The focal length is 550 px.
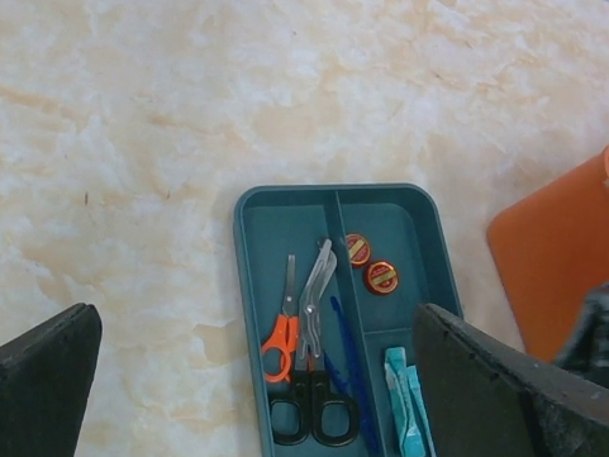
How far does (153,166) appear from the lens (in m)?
0.386

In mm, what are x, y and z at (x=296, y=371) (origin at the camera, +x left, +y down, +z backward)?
(6, 95, -360)

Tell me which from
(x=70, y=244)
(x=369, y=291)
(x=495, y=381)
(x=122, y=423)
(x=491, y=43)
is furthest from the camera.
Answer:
(x=491, y=43)

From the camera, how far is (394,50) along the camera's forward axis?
0.502m

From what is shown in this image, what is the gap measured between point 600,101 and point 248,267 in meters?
0.419

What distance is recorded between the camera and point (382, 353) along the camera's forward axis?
39.5cm

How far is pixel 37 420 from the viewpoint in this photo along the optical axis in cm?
10.1

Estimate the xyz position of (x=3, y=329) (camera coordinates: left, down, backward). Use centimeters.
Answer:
(18.5, 6.2, -31.6)

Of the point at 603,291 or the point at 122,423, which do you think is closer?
the point at 603,291

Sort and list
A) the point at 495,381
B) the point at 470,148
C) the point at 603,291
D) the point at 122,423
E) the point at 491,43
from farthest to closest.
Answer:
the point at 491,43
the point at 470,148
the point at 122,423
the point at 603,291
the point at 495,381

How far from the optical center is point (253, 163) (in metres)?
0.414

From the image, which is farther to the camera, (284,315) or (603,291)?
(284,315)

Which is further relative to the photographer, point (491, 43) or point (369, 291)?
point (491, 43)

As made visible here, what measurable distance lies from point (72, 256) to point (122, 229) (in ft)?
0.121

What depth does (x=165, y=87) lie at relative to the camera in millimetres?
412

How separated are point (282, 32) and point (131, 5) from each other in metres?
0.126

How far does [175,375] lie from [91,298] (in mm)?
74

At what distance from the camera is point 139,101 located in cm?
40.0

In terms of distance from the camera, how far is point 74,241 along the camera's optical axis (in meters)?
0.349

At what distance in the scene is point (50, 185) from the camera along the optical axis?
1.169 feet

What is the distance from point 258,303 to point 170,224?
0.082m

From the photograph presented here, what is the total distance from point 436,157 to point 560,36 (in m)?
0.227

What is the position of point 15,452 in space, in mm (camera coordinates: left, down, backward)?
(52, 40, -92)
